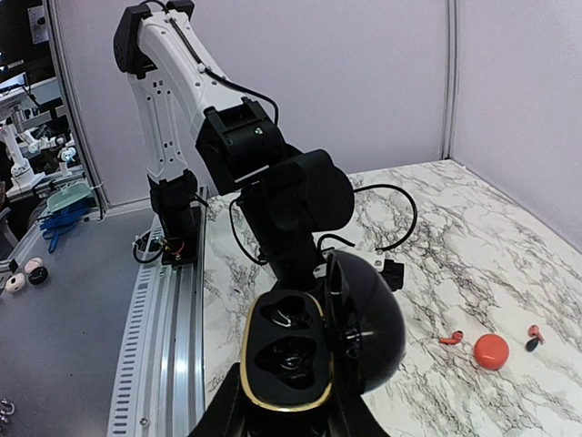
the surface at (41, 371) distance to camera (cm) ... 33.8
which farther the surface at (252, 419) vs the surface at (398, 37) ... surface at (398, 37)
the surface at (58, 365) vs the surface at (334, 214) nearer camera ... surface at (334, 214)
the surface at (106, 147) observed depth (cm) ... 69.6
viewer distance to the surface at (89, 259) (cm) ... 57.9
